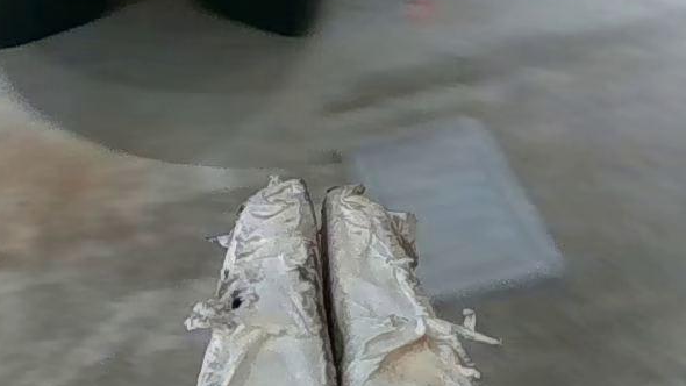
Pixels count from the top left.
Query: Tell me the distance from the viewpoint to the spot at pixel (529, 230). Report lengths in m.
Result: 0.931 m
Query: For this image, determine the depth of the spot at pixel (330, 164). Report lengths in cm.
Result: 101.0 cm
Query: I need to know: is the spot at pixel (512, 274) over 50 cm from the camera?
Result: Yes
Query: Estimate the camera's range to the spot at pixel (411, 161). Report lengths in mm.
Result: 1013 mm
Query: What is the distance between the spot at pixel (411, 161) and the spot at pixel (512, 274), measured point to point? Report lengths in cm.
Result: 21.4 cm
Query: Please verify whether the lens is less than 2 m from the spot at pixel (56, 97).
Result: Yes
